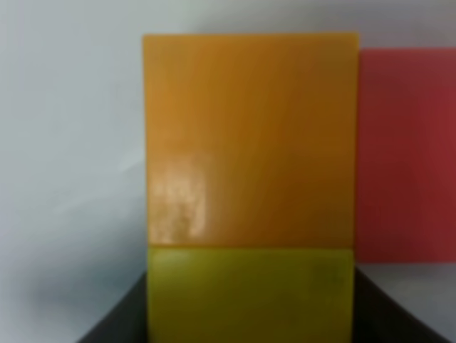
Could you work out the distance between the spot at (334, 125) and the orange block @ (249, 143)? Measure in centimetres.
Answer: 1.8 cm
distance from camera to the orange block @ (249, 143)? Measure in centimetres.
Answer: 9.3 cm
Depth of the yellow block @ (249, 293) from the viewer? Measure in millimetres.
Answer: 97 mm
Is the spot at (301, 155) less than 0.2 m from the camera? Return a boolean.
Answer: true
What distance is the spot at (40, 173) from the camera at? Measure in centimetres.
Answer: 12.6 cm
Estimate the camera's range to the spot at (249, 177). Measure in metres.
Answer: 0.095 m
